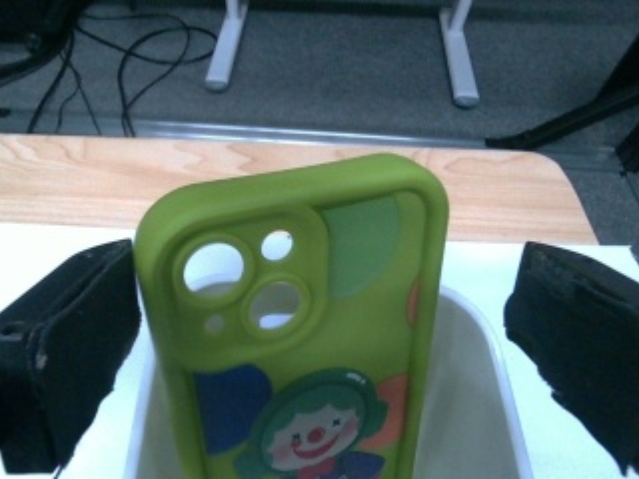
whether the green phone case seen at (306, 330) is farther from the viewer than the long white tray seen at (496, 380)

No.

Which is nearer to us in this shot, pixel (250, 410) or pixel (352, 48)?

Pixel (250, 410) is closer.

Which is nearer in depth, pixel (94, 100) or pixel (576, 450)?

It's pixel (576, 450).

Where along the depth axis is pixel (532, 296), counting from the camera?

The depth is 0.090 m.

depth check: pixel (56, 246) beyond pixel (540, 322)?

Yes.

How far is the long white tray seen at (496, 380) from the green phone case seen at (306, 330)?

About 0.060 m, straight-line.

